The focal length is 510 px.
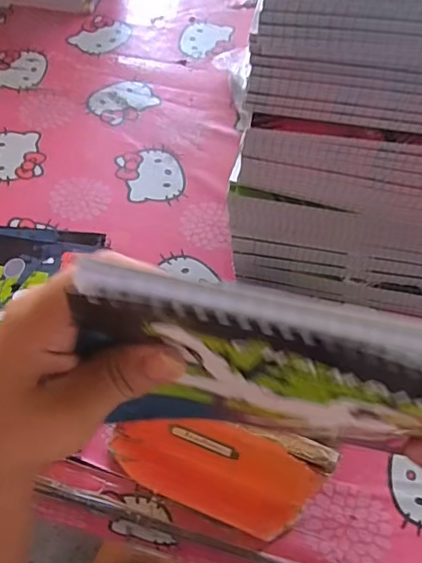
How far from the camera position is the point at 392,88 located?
349 mm

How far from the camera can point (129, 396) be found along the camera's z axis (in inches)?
7.53

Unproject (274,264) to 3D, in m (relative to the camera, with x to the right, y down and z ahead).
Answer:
(0.057, -0.013, 0.489)

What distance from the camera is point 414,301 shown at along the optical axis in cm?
49.1

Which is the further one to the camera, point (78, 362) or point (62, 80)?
point (62, 80)

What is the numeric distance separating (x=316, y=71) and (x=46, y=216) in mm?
315

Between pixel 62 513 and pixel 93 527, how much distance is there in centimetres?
3.1

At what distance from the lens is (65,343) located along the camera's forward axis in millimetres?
183

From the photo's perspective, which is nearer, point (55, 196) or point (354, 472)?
point (354, 472)

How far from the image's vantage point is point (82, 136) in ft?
2.022

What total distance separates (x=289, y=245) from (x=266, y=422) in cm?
24.2

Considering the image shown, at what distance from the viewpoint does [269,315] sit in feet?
0.474

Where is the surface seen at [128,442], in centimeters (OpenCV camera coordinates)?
(-6.7, 13.1, 39.7)

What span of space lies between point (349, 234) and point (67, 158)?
0.333m

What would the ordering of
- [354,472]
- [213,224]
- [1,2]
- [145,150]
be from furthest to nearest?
[1,2], [145,150], [213,224], [354,472]

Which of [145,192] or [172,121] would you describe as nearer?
[145,192]

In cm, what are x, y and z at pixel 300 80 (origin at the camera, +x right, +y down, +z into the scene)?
(5.5, -12.6, 35.2)

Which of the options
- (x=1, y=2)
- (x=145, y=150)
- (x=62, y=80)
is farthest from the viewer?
(x=1, y=2)

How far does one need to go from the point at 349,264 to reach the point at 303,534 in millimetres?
233

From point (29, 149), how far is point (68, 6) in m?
0.273

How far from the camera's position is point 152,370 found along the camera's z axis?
0.186 m

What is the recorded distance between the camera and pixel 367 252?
46.3cm

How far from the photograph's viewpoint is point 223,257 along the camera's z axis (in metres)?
0.528
